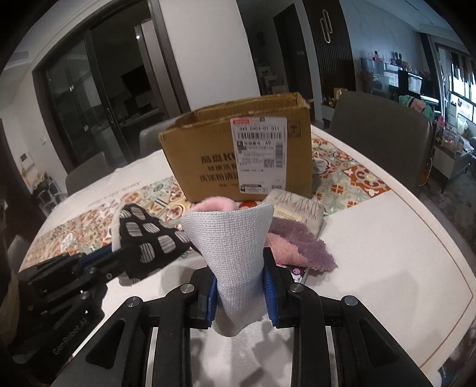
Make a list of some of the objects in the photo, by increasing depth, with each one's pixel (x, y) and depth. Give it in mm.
purple pink fuzzy cloth: [291, 242]; 193 mm
brown cardboard box: [198, 149]; 260 mm
grey chair: [149, 143]; 706 mm

